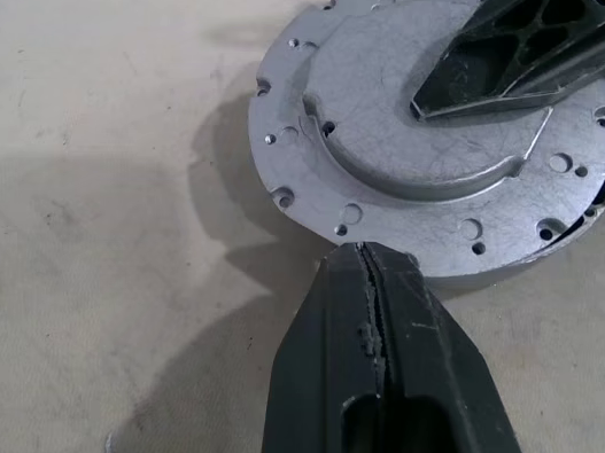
### I'd like to know which is nearer the camera: the spot at pixel (x=433, y=7) or the spot at pixel (x=125, y=133).
1) the spot at pixel (x=433, y=7)
2) the spot at pixel (x=125, y=133)
1

### What's the depth of the silver lid seen at (x=379, y=102) in this frame?
1) 11.1 cm
2) 16.3 cm
1

### What is the Euclidean distance between the silver lid seen at (x=379, y=102) and the spot at pixel (x=433, y=7)?
1) 3.4 cm
2) 1.6 cm
1

### Is the spot at pixel (x=154, y=13) nearer to the point the photo was taken from than the spot at pixel (x=32, y=126)?
1) Yes
2) No
2

### From where the camera stands, is the spot at pixel (x=133, y=59) or the spot at pixel (x=446, y=225) closer?
1) the spot at pixel (x=446, y=225)
2) the spot at pixel (x=133, y=59)
1

### Quick one: depth of the spot at pixel (x=354, y=77)?
1) 11.4 cm
2) 3.4 cm
3) 6.2 cm
4) 1.8 cm
1

### What's the as-the-crow-flies distance from the spot at pixel (x=354, y=77) to the spot at pixel (x=133, y=59)?
1) 10.9 cm
2) 5.3 cm
1

